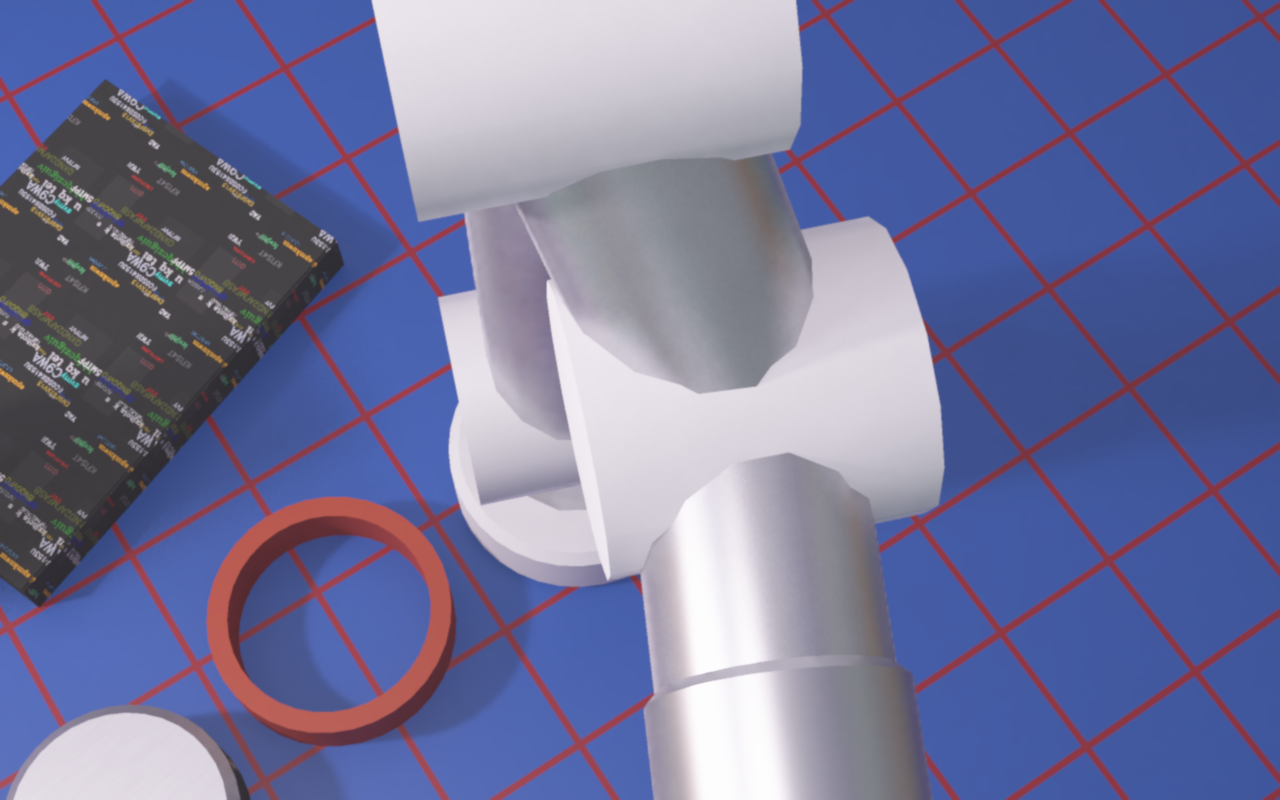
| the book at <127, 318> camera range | 77.1 centimeters |
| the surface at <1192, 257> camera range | 81.0 centimeters |
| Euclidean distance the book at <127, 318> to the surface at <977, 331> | 34.3 centimeters |
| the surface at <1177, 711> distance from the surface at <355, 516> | 32.2 centimeters |
